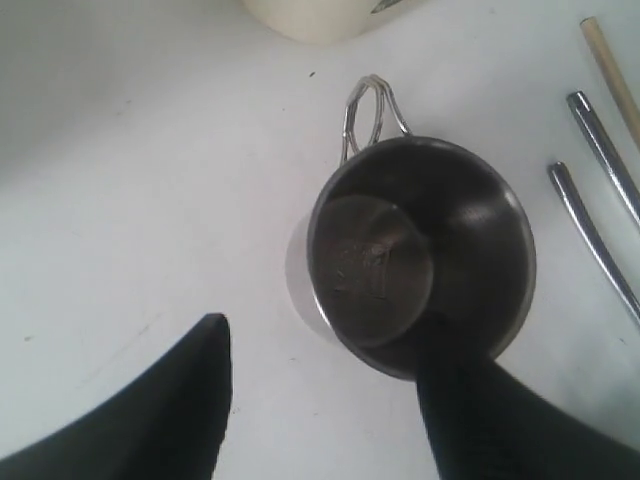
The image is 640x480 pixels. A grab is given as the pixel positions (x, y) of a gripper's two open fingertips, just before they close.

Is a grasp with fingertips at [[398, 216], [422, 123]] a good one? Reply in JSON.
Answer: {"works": true}

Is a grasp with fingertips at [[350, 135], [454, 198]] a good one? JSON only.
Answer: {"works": false, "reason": "finger_hits_object"}

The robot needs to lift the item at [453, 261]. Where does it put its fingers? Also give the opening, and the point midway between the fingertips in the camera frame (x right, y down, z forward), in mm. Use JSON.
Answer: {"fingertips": [[400, 227], [406, 110]], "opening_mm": 52, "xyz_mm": [36, -21, 206]}

